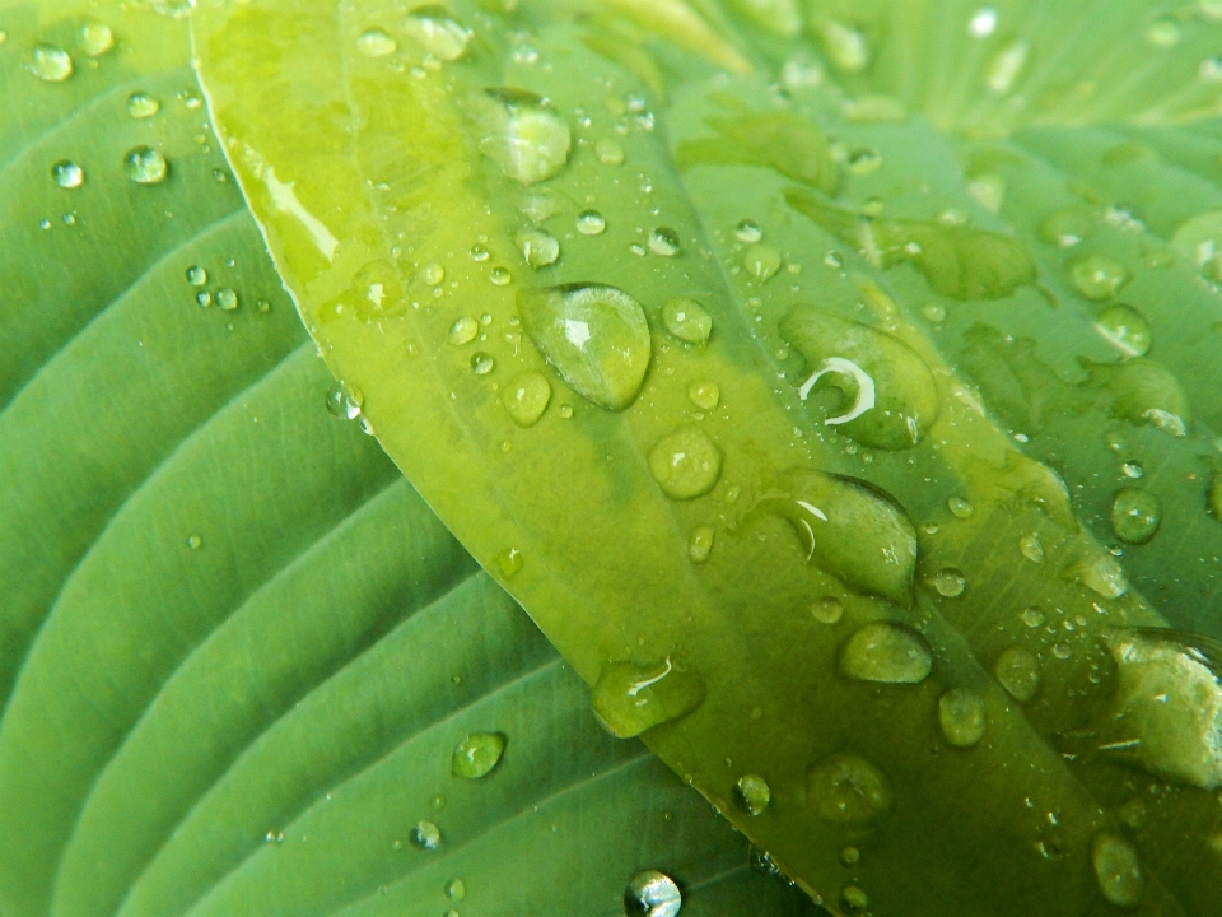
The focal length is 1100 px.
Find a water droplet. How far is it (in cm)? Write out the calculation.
Location: (591, 339)
Opposite edges: (523, 291), (640, 385)
Size in pixels = √((640 − 523)² + (385 − 291)²) = 150 px
Real size ≈ 1.0 cm
Depth = focal length × real size / size in pixels = 1100 × 1.0 / 150 = 7.3 cm
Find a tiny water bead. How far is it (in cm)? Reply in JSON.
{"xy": [886, 655], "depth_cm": 6.9}
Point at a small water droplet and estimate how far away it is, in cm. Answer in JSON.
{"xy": [686, 464], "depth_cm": 7.1}
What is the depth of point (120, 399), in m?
0.096
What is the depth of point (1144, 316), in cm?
8.5
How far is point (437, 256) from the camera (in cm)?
7.4
